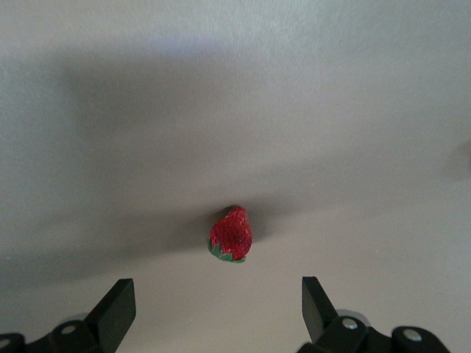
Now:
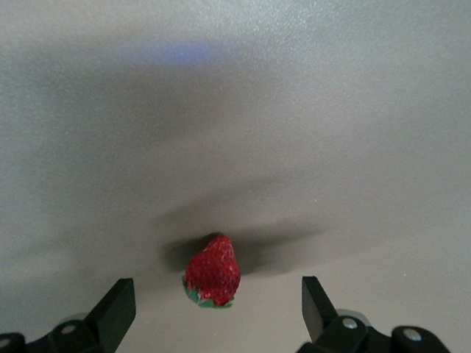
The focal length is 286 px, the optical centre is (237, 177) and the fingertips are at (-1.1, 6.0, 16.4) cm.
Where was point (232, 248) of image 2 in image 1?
[247, 216]
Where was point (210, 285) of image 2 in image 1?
[230, 243]
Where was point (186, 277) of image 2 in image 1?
[211, 237]
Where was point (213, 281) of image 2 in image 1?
[233, 239]
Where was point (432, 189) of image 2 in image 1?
[407, 179]
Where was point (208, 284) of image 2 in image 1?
[229, 242]
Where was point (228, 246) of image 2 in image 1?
[245, 215]
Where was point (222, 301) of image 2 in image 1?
[239, 256]
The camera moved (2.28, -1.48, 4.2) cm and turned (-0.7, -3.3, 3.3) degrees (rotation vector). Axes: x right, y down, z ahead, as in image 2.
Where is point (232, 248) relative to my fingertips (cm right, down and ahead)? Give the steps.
In image 1: (247, 216)
Lens distortion: small
Corrected for the turn = (247, 216) rotated by (0.7, 3.3, -3.3) degrees = (266, 211)
Shift in y = 211 - 248 = -37 px
Pixels from centre = 211 - 177 = 34 px
Depth = (focal length · move down - pixels from centre · move ahead) / shift = (286 · (-1.48) - 34 · 4.2) / (-37) = (-423.28 - 142.8) / (-37) = -566.08 / (-37) = 15.3 cm
Right of the camera = (x - centre x) · depth / focal length = (232 - 237) · 15.3 / 286 = -0.3 cm
Down from the camera = (y - centre y) · depth / focal length = (248 - 177) · 15.3 / 286 = 3.8 cm
From the fingertips = (right, down, depth) - fingertips = (-0.3, 3.8, 15.3) - (-1.1, 6.0, 16.4) = (0.8, -2.2, -1.1) cm
Between the fingers? no
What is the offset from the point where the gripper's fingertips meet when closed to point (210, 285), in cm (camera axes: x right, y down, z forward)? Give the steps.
In image 1: (230, 243)
Lens distortion: small
Corrected for the turn = (230, 243) rotated by (0.7, 3.3, -3.3) degrees = (250, 239)
Shift in y = 239 - 285 = -46 px
Pixels from centre = 239 - 177 = 62 px
Depth = (focal length · move down - pixels from centre · move ahead) / shift = (286 · (-1.48) - 62 · 4.2) / (-46) = (-423.28 - 260.4) / (-46) = -683.68 / (-46) = 14.9 cm
Right of the camera = (x - centre x) · depth / focal length = (210 - 237) · 14.9 / 286 = -1.4 cm
Down from the camera = (y - centre y) · depth / focal length = (285 - 177) · 14.9 / 286 = 5.6 cm
From the fingertips = (right, down, depth) - fingertips = (-1.4, 5.6, 14.9) - (-1.1, 6.0, 16.4) = (-0.3, -0.4, -1.5) cm
Between the fingers? yes
